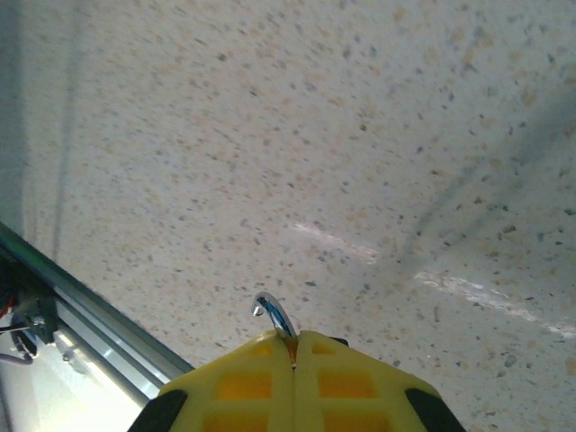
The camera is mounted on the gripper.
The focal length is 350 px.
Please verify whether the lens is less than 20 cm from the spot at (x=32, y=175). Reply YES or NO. NO
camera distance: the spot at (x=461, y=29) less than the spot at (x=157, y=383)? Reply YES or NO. YES
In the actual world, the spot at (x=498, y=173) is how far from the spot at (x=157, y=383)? Around 26.8 cm
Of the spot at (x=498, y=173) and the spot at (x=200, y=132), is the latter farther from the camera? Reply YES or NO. YES
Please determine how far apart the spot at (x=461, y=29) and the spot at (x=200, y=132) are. Around 12.3 cm
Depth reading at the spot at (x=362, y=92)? Around 12.7 cm
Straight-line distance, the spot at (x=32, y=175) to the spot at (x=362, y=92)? Around 31.9 cm
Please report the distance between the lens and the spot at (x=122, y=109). Around 21.3 cm
